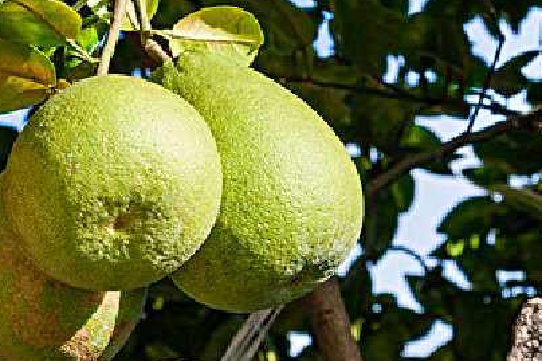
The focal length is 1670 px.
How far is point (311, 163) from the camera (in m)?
1.094
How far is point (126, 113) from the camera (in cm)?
102.8
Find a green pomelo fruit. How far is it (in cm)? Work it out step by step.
Location: (267, 189)
Edge pixels: (235, 61), (289, 299)
Apparent span = √((289 − 235)² + (299 − 61)²) = 244 px
True span ≈ 15.9 cm
Depth = focal length × true span / apparent span = 1670 × 15.9 / 244 = 108.8 cm
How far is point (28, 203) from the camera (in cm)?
103.1
